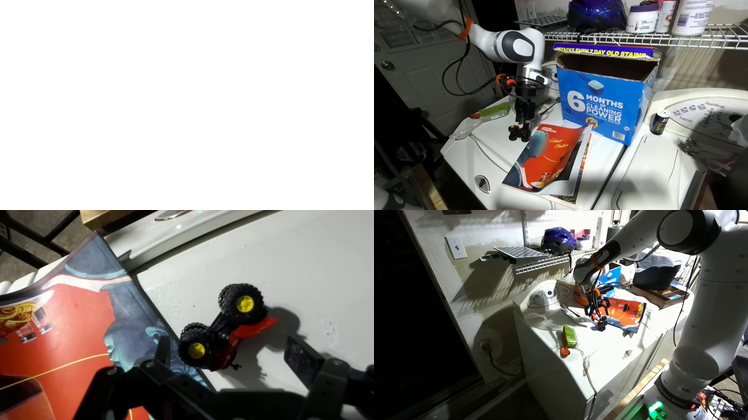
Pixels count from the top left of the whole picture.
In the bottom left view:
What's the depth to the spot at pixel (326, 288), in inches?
About 7.8 inches from the camera.
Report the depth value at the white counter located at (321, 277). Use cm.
Close to 20.0 centimetres.
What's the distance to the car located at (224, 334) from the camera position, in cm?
17.3 centimetres, roughly.
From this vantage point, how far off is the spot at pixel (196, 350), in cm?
It's roughly 17.0 centimetres from the lens.
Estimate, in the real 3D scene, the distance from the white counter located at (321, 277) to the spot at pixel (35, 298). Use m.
About 0.310 metres apart.
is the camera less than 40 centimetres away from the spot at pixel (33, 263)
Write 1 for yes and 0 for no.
0
